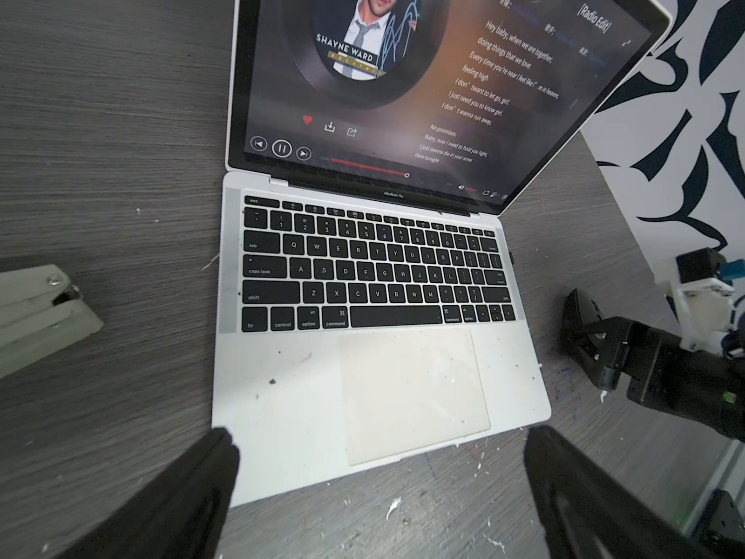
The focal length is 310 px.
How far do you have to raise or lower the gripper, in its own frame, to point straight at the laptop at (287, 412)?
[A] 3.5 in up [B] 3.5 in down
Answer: [B] 3.5 in down
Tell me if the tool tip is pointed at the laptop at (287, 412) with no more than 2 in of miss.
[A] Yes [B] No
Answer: [B] No
